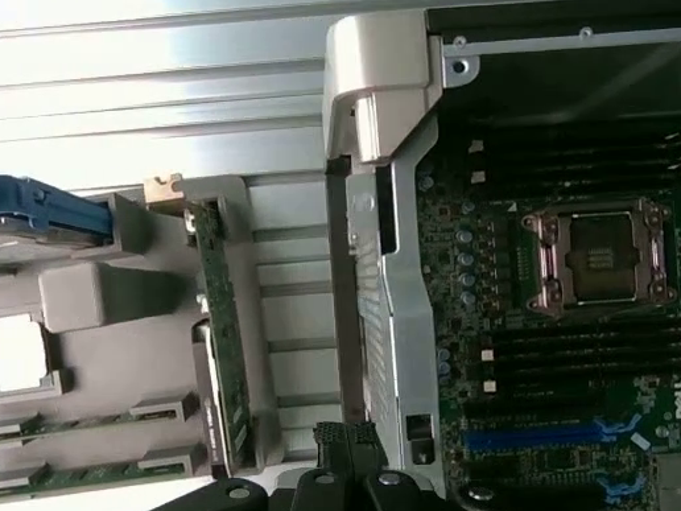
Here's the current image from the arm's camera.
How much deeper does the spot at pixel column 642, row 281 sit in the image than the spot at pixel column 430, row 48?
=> about 14.7 centimeters
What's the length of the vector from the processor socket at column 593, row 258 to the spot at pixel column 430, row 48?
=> about 21.7 centimeters
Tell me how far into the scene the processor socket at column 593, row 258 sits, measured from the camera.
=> about 35.9 centimeters
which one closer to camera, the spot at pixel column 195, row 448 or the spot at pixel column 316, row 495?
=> the spot at pixel column 316, row 495
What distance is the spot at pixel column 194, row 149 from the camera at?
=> about 37.1 centimeters
